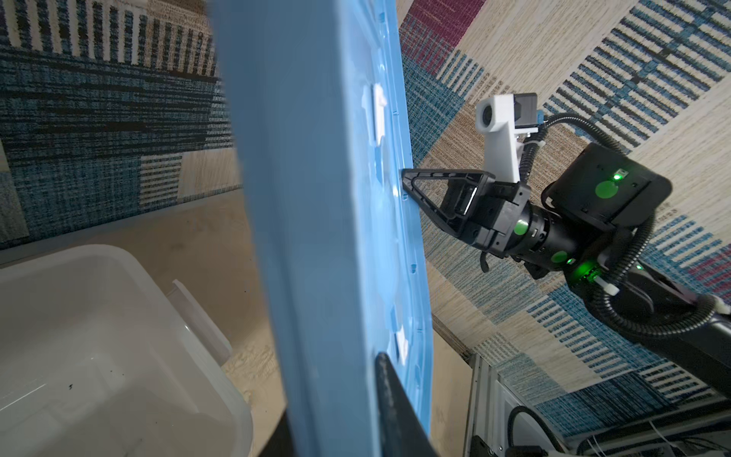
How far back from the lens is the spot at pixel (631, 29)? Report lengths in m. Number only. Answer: 0.407
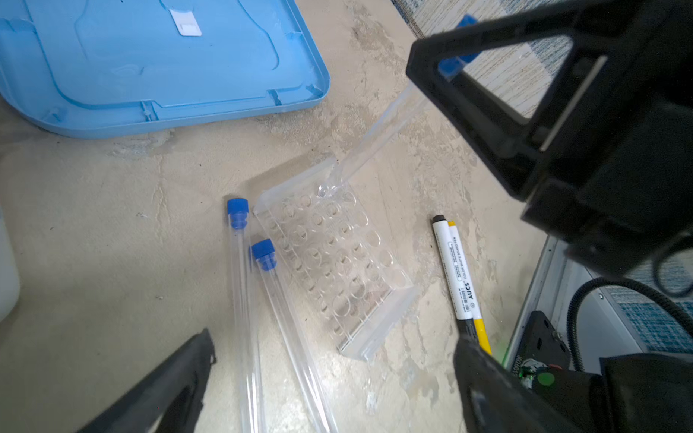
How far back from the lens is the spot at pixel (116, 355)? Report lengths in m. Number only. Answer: 0.140
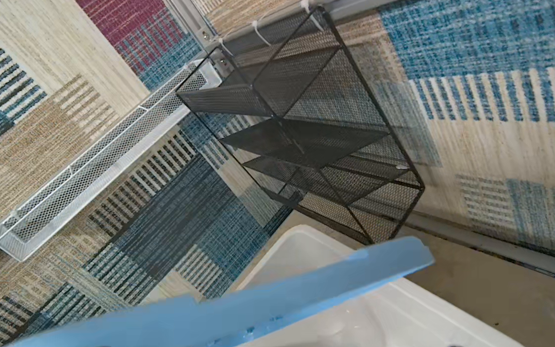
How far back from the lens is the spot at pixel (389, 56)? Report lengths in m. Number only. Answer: 0.422
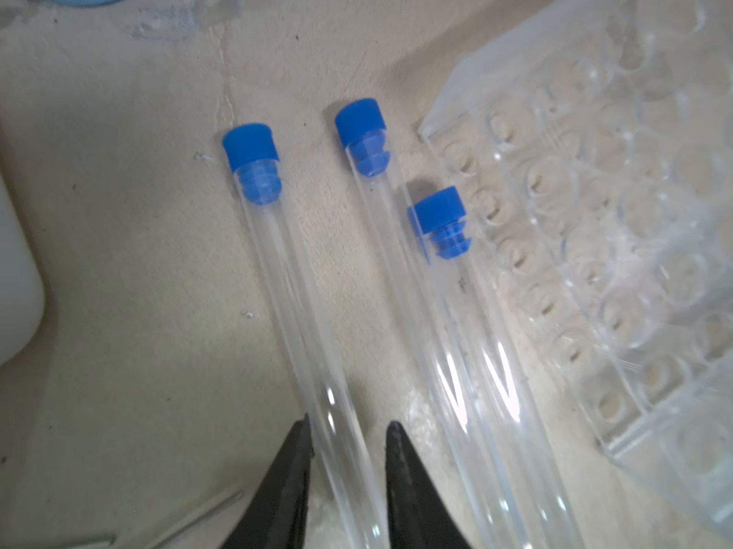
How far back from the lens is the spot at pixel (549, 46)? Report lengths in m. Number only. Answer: 0.117
